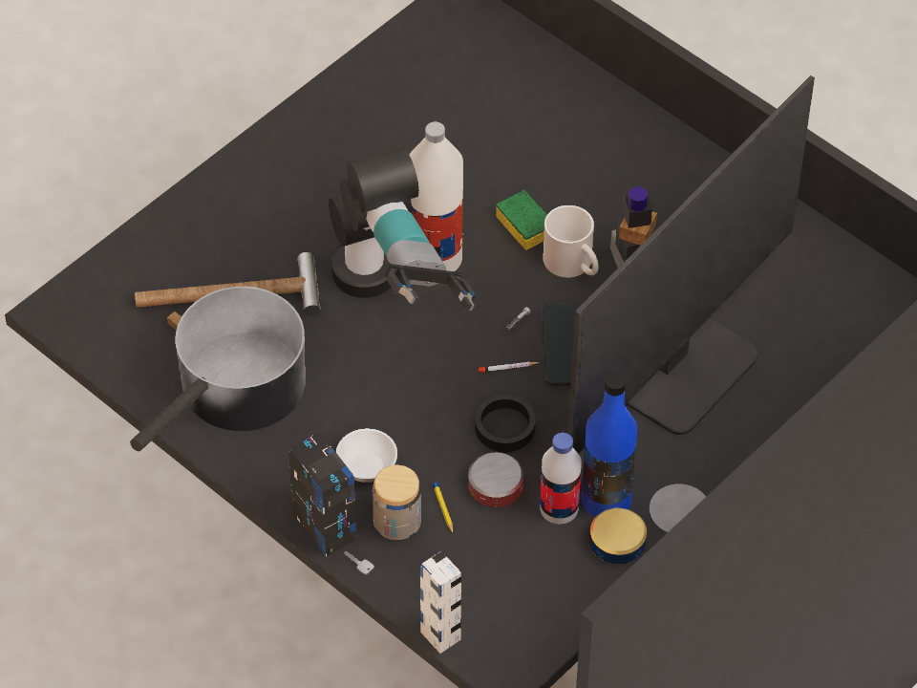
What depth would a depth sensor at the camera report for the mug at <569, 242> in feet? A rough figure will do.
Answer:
16
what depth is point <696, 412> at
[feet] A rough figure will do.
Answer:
15
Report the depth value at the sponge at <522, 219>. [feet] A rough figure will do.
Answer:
16
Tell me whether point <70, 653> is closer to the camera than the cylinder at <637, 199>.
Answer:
No
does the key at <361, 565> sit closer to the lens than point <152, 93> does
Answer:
Yes
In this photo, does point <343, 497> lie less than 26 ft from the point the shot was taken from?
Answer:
Yes
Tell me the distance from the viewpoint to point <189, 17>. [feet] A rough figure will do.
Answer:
21
